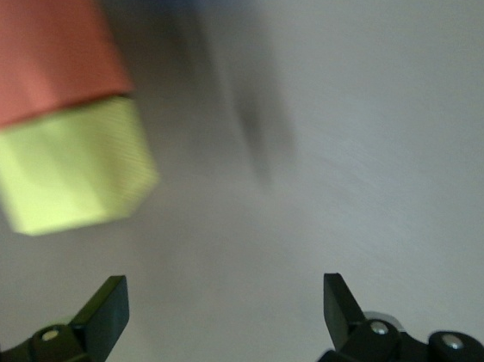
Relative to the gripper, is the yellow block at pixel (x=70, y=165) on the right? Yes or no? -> No
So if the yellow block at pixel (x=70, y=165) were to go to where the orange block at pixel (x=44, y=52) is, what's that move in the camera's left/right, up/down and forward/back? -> Left: 0.4cm, up: 5.5cm, back: 1.7cm
